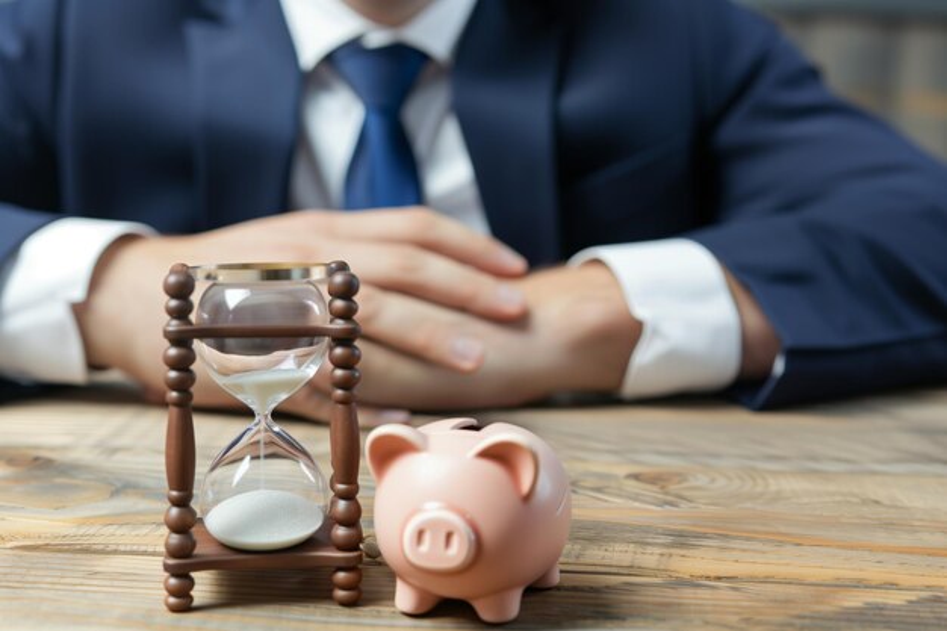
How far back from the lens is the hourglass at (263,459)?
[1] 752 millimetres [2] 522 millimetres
2
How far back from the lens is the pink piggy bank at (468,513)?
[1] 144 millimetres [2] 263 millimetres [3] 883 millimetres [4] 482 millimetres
4
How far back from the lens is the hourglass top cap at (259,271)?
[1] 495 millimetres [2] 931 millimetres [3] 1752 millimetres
1
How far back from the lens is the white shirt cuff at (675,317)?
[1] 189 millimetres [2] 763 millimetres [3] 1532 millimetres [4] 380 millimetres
2
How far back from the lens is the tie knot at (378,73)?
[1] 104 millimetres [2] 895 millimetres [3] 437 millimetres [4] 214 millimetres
2
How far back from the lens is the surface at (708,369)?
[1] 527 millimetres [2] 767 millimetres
2
